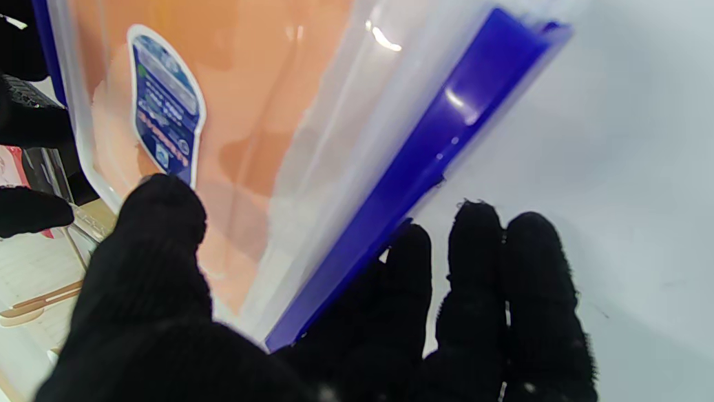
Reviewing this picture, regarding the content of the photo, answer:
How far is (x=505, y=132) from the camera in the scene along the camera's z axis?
14.6cm

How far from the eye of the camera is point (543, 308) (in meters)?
0.092

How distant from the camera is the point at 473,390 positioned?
0.262ft

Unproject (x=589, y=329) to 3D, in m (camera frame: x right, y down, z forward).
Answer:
(0.102, 0.056, 0.167)

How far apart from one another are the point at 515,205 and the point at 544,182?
0.051ft

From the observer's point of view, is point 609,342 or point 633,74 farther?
point 609,342

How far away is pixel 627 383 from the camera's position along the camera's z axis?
17.0 centimetres

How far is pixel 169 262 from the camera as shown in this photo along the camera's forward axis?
0.071m

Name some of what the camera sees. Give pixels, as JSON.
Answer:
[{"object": "blue clip", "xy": [432, 156]}]

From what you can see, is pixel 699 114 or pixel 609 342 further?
pixel 609 342

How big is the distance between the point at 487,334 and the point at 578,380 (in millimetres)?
20

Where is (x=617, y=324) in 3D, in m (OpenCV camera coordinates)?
(0.109, 0.052, 0.159)

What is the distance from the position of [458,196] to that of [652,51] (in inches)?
3.19

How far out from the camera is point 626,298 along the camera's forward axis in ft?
0.500

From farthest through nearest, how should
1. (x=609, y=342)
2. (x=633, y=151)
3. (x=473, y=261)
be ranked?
(x=609, y=342) > (x=633, y=151) > (x=473, y=261)

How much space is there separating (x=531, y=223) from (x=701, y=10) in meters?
0.074

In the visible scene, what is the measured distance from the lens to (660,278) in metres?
0.142

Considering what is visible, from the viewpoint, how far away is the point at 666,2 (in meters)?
0.107
